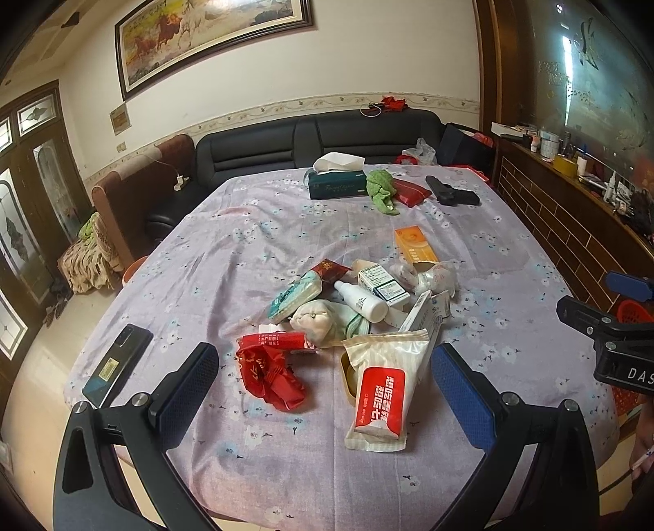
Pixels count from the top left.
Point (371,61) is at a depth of 125.5 cm.
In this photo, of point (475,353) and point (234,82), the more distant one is point (234,82).
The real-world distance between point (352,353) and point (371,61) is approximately 186.8 cm.
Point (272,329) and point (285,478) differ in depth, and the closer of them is point (285,478).
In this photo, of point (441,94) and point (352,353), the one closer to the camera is point (352,353).
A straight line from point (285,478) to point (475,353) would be 25.6 cm long.
